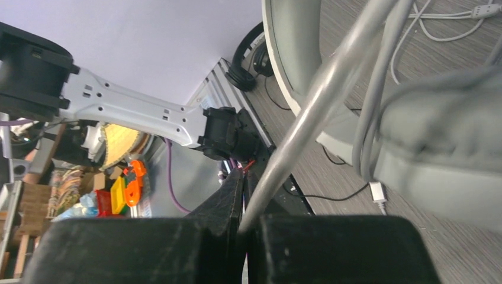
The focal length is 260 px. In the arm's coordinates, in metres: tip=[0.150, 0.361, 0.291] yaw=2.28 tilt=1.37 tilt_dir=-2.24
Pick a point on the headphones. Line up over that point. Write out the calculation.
Headphones: pixel (241, 79)
Going straight down, the gripper lands at: (387, 220)
Error right in the image: about -0.218 m
Error up in the image: about 0.315 m
Image right, in the arm's axes = (cos(yaw), sin(yaw)) = (cos(2.28), sin(2.28)) = (-0.651, 0.759)
Image up, in the arm's axes = (-sin(yaw), cos(yaw)) = (-0.759, -0.651)
Move = error right * image right + error up * image up = -0.218 * (-0.651, 0.759) + 0.315 * (-0.759, -0.651) = (-0.097, -0.371) m
Goal = tip + move = (0.150, 0.361) + (-0.097, -0.371) = (0.053, -0.010) m
Distance to move = sqrt((-0.097)^2 + (-0.371)^2) = 0.383 m
Lined up before moving (within 0.02 m)? 0.383 >= 0.02, so no
